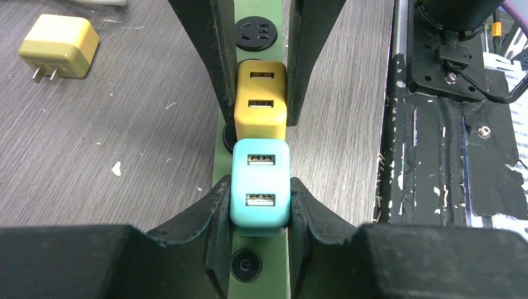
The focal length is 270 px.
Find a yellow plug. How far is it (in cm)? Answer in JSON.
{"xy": [57, 49], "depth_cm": 20.3}
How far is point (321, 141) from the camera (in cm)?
21.8
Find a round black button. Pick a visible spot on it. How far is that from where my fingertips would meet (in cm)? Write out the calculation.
Where the fingertips would meet: at (259, 183), depth ≈ 14.9 cm
Round black button: at (246, 265), depth ≈ 14.4 cm
Ahead = object depth - fingertip depth = 14.4 - 14.9 = -0.5 cm
Right of the fingertips ≈ -0.7 cm
Down from the fingertips ≈ 4.3 cm
Distance = √(ahead² + right² + down²) = √((-0.5)² + (-0.7)² + 4.3²) = 4.4 cm
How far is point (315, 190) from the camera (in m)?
0.201
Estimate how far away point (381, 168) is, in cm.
21.4
